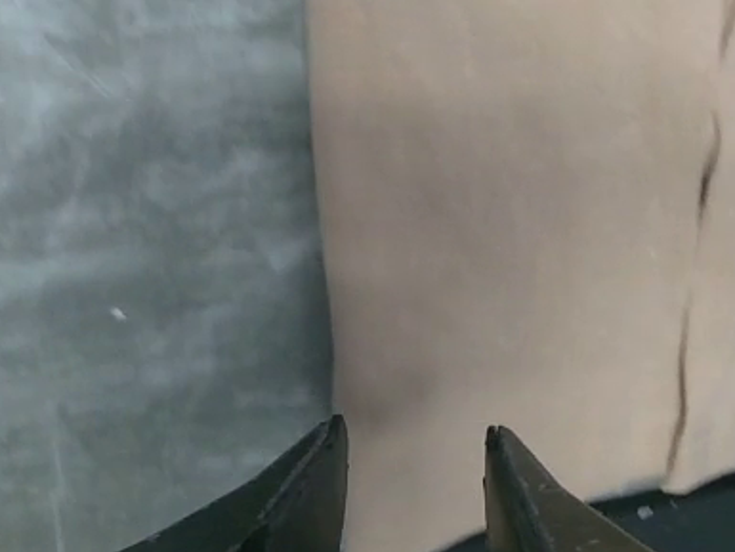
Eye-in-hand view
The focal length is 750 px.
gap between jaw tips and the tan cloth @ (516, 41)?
4.3in
